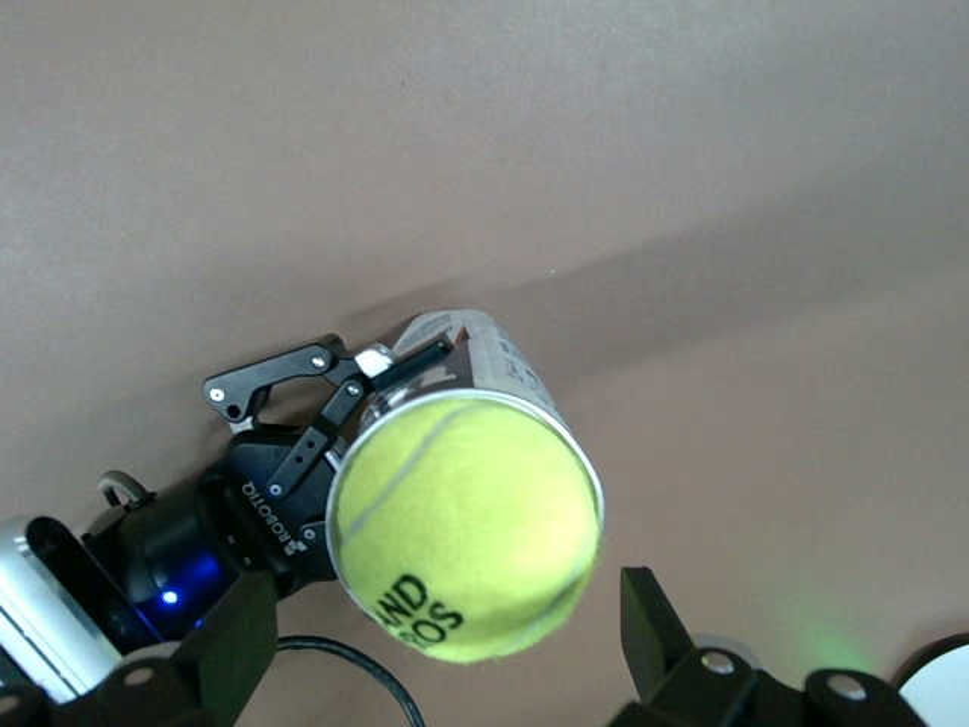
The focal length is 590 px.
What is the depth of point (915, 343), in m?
0.394
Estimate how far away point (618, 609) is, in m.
0.444
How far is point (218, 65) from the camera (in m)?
0.297
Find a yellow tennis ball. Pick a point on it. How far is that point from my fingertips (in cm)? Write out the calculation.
Where the fingertips would meet: pixel (449, 579), depth: about 16.4 cm
Yellow tennis ball: pixel (462, 523), depth: about 16.3 cm
Ahead = object depth - fingertip depth = 16.3 - 16.4 = -0.1 cm
Right of the fingertips: about 0.4 cm
Down from the fingertips: about -1.6 cm
Straight-line distance = sqrt(ahead^2 + right^2 + down^2) = sqrt((-0.1)^2 + 0.4^2 + (-1.6)^2) = 1.7 cm
